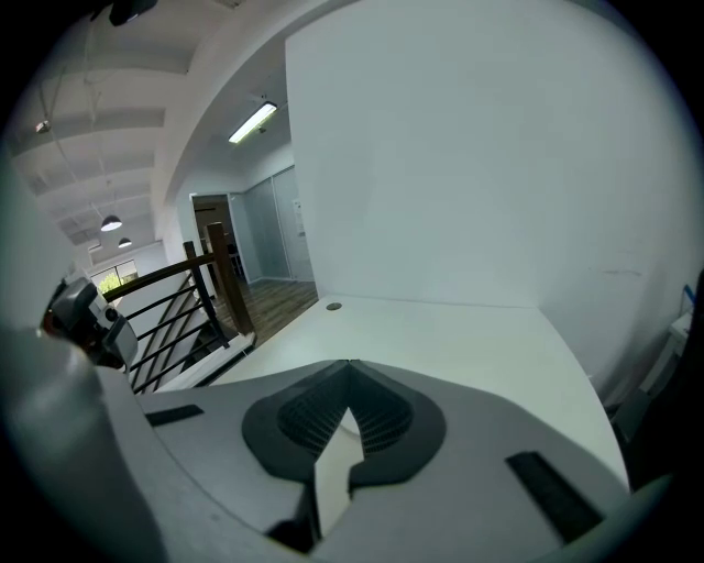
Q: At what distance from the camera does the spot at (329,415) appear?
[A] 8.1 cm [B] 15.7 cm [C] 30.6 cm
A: [A] 8.1 cm
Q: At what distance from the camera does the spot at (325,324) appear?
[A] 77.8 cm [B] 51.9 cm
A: [B] 51.9 cm
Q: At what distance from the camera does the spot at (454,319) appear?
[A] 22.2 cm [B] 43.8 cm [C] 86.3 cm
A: [B] 43.8 cm
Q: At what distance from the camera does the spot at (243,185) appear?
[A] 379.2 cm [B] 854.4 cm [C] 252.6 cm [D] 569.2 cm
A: [A] 379.2 cm
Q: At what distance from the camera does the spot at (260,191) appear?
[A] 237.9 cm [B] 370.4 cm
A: [B] 370.4 cm
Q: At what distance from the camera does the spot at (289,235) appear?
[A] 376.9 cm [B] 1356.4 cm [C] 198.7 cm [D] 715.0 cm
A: [A] 376.9 cm
